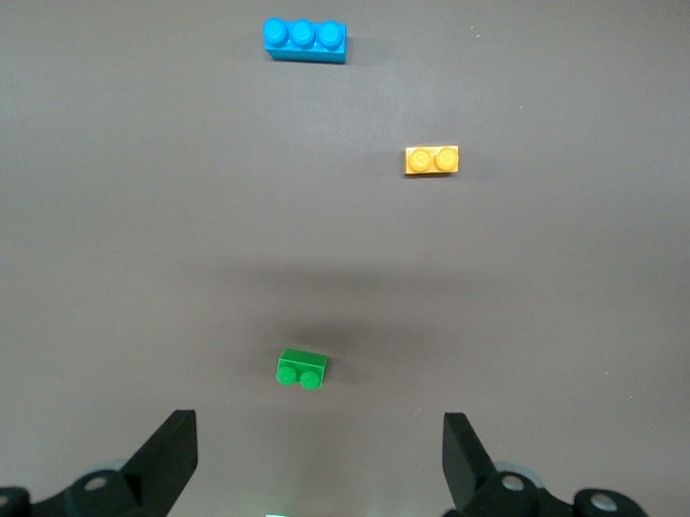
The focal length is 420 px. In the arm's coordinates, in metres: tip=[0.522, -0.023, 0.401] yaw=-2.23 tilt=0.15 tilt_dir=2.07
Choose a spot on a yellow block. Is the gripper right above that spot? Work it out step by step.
Yellow block: pixel (429, 158)
Spot straight below the gripper: (359, 240)
Gap right in the image ≈ 0.085 m
Gap up in the image ≈ 0.105 m
Image right, in the arm's axes = (cos(yaw), sin(yaw)) = (cos(-2.23), sin(-2.23)) = (-0.612, -0.790)
Image up, in the arm's axes = (-sin(yaw), cos(yaw)) = (0.790, -0.612)
Move = gap right * image right + gap up * image up = 0.085 * (-0.612, -0.790) + 0.105 * (0.790, -0.612) = (0.031, -0.131) m
Goal = tip + move = (0.522, -0.023) + (0.031, -0.131) = (0.553, -0.154) m
Distance to move = sqrt(0.031^2 + (-0.131)^2) = 0.135 m
Lined up (within 0.02 m)? 0.135 >= 0.02, so no
